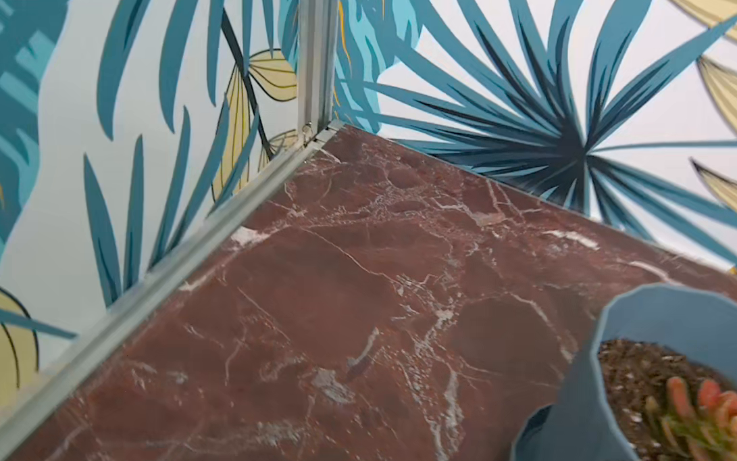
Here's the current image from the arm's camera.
Seen from the camera, point <68, 29> lies at a depth of 275 millimetres.
Of the two, point <400, 406> and point <558, 46>, the one nearest the camera is point <400, 406>.
The Euclidean distance from point <68, 29> to point <397, 457> measures 315 millimetres.
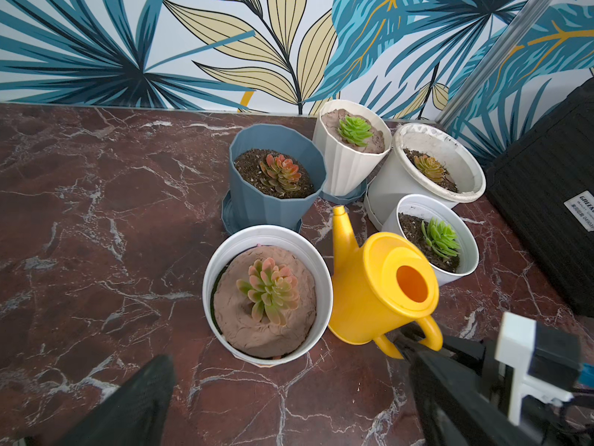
Seen from the camera, point <580, 306> lies at a depth of 522 millimetres.
Of the two, point <480, 41> and point <206, 218>, the one nearest the camera is point <206, 218>.
The Euclidean distance from point <4, 184> to point <524, 178> measures 968 millimetres.
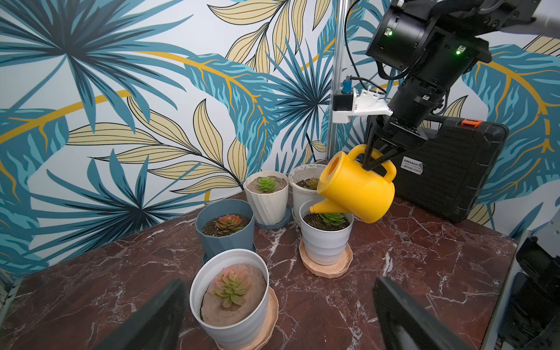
Seen from the camera, point <480, 189> lies at a depth of 547 millimetres.
Of the two, point <509, 190> and point <169, 329>, the one nearest the camera is point <169, 329>.
The Euclidean distance from point <169, 329> to point <385, 127> measures 317 millimetres.
